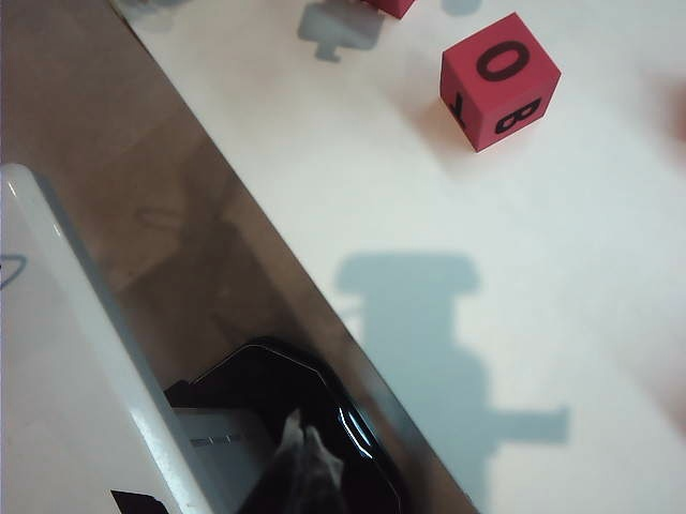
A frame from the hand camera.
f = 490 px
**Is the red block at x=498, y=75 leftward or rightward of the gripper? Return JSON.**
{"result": "right"}

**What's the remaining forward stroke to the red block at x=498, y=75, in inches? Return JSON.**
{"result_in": 9.4}

